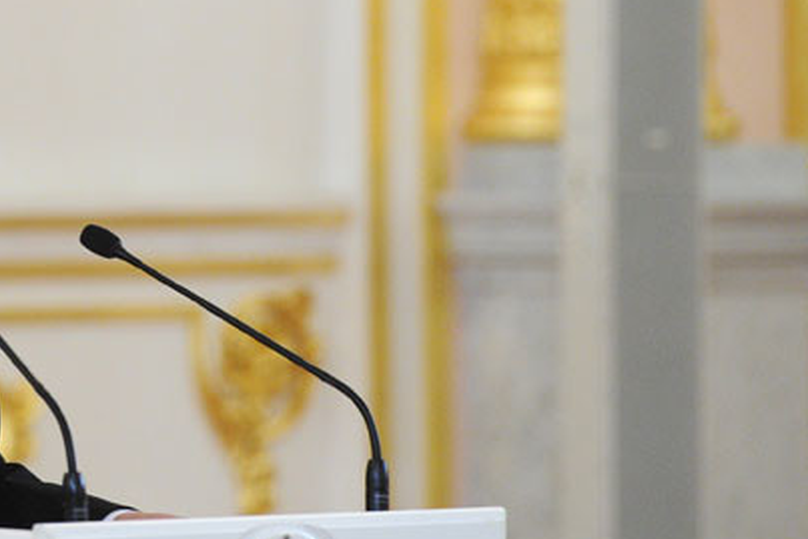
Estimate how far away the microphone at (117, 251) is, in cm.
847.8
